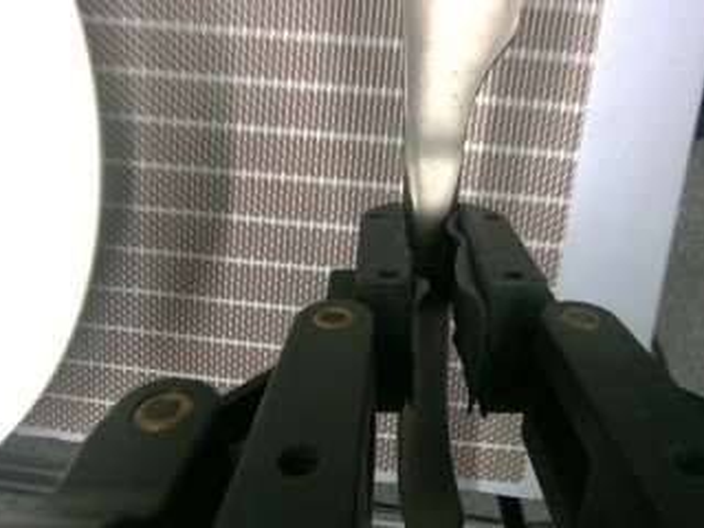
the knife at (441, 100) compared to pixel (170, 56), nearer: The knife at (441, 100).
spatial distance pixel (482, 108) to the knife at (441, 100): 41 millimetres.
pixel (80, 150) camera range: 114 millimetres.
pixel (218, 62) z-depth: 137 millimetres.
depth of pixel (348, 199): 140 millimetres.
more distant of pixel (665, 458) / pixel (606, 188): Pixel (606, 188).
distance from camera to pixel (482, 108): 130 millimetres.
